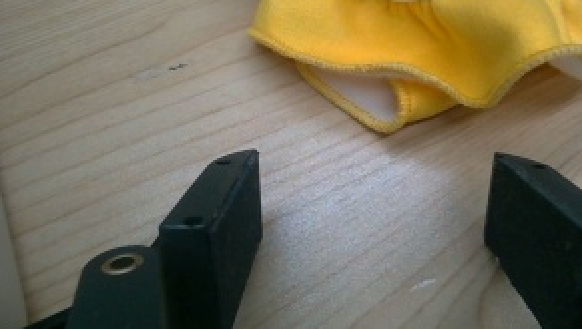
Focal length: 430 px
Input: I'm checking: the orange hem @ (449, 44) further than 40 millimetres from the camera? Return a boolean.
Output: true
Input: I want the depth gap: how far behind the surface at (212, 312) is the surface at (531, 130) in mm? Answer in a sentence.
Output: The range offset of the surface at (531, 130) beyond the surface at (212, 312) is 48 millimetres.
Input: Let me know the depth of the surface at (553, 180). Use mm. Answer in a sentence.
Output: The scene depth at the surface at (553, 180) is 75 millimetres.
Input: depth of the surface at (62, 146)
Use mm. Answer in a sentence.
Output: From the look of it, the surface at (62, 146) is 126 millimetres from the camera.
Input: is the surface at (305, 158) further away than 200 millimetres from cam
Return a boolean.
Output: false
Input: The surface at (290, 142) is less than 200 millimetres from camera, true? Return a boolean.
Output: true
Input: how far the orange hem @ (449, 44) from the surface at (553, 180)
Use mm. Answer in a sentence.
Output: The actual distance between the orange hem @ (449, 44) and the surface at (553, 180) is close to 49 millimetres.
